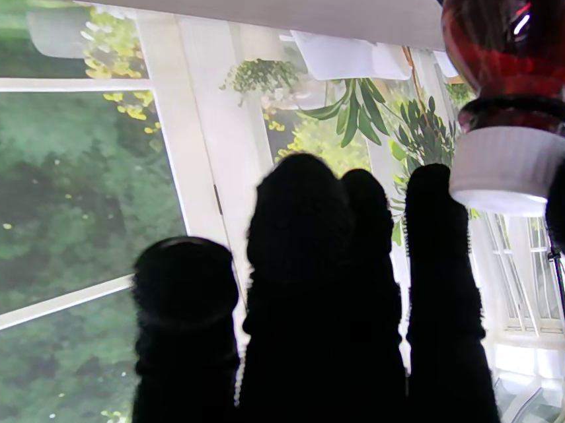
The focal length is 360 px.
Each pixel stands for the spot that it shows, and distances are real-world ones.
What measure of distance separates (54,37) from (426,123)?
633mm

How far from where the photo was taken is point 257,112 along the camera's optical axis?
51.0 cm

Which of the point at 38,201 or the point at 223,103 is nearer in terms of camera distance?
the point at 38,201

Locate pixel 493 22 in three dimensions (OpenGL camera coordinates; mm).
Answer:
(52, 47, -82)

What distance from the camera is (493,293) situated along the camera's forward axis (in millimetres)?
833

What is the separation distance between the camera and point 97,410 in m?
0.405

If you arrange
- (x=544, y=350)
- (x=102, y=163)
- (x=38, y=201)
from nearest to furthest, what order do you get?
1. (x=38, y=201)
2. (x=102, y=163)
3. (x=544, y=350)

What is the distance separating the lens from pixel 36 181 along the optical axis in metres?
0.383

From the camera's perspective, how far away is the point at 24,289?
1.229ft

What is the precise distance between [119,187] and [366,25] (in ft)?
1.422

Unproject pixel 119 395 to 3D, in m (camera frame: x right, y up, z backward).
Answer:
(-0.174, -0.200, -0.416)

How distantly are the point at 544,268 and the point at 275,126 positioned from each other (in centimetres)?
100.2

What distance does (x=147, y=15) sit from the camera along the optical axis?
439 millimetres

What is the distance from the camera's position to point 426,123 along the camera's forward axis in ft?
2.427

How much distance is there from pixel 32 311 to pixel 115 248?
0.089 metres

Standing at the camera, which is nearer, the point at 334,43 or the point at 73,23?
the point at 73,23

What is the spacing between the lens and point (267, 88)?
0.519 metres
